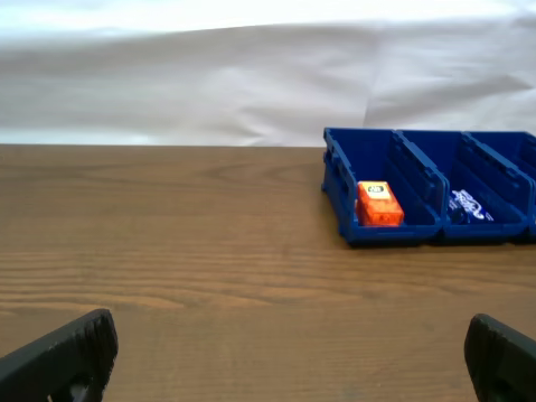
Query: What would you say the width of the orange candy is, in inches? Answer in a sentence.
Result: The orange candy is roughly 1.8 inches across.
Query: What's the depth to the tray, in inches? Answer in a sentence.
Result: From where the picture was taken, the tray is about 15.5 inches away.
